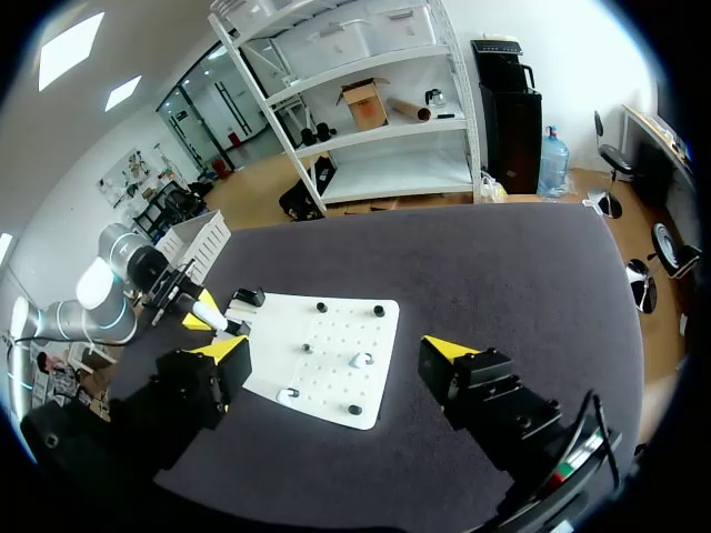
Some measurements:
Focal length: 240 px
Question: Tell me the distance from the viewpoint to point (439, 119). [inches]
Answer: 40.4 in

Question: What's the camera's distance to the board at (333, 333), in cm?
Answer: 28.7 cm

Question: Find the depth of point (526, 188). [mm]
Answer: 1179 mm

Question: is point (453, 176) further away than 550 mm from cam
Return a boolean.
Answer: true

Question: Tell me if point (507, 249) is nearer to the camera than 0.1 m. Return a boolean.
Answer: false

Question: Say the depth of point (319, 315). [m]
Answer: 0.313 m

